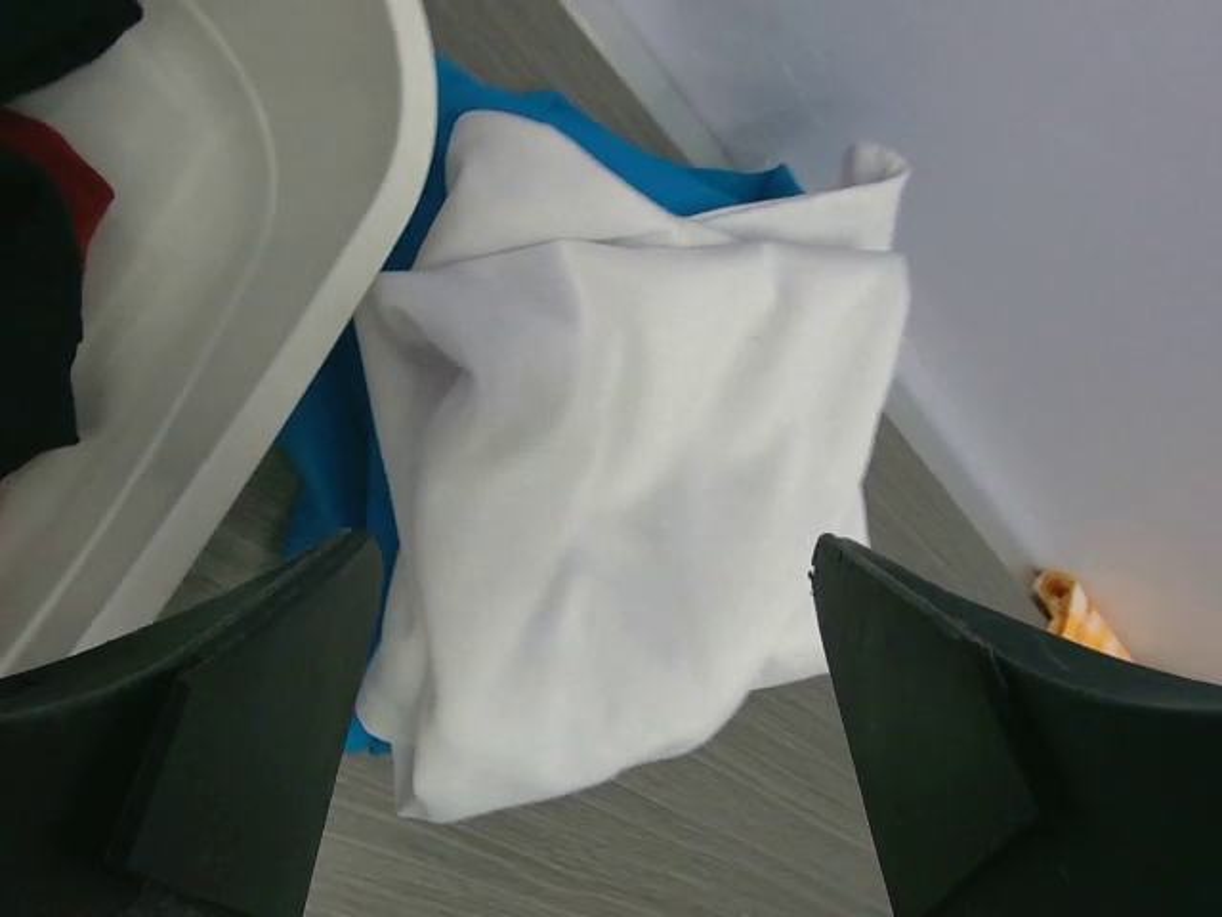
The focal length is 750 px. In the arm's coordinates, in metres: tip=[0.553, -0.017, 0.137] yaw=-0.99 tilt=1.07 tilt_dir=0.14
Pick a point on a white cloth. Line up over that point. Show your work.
White cloth: at (625, 396)
Spot straight below the gripper: (469, 539)
Gap right in the image ≈ 0.049 m
Gap up in the image ≈ 0.041 m
Image right, in the arm's axes = (cos(yaw), sin(yaw)) = (cos(-0.99), sin(-0.99)) = (0.549, -0.836)
Image up, in the arm's axes = (-sin(yaw), cos(yaw)) = (0.836, 0.549)
Move = gap right × image right + gap up × image up = 0.049 × (0.549, -0.836) + 0.041 × (0.836, 0.549) = (0.061, -0.018) m
Target = tip + move = (0.553, -0.017) + (0.061, -0.018) = (0.614, -0.035) m
Distance to move = √(0.061² + (-0.018)²) = 0.064 m
Already lined up (within 0.02 m)? 0.064 ≥ 0.02, so no
